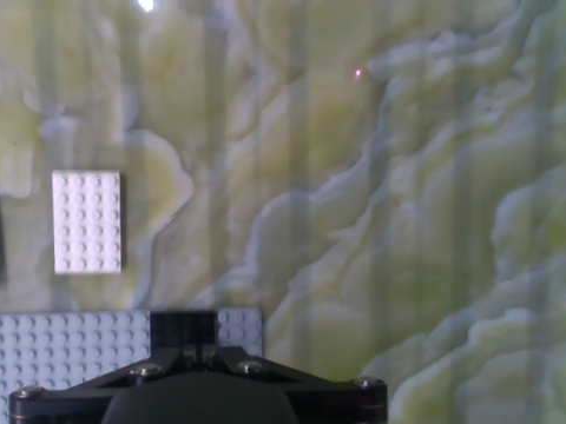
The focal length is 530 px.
[request] Compute the depth of the wider white block at column 85, row 189 in camera coordinates. Measure in cm.
[reply] Somewhere near 25.6 cm.
[request] how long is the thing, the wider white block at column 85, row 189
Measure in cm.
[reply] It comes to about 4.9 cm.
[request] Planning a pinch grasp on the wider white block at column 85, row 189: how wide is it? Measure in cm.
[reply] Roughly 3.2 cm.
